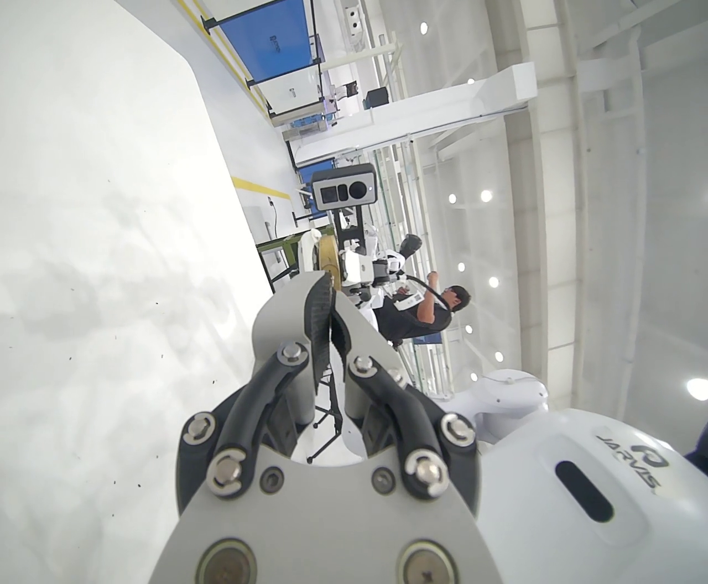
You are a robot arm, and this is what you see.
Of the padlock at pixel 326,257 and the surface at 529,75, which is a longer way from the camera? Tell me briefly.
Farther: the surface at 529,75
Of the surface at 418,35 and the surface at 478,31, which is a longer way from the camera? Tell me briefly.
Farther: the surface at 418,35
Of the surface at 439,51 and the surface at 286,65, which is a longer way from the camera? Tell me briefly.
Farther: the surface at 439,51
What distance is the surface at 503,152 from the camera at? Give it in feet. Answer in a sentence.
The surface at 503,152 sits about 13 ft away.
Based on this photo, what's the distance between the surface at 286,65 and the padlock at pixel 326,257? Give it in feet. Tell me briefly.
Around 15 ft, point to point.
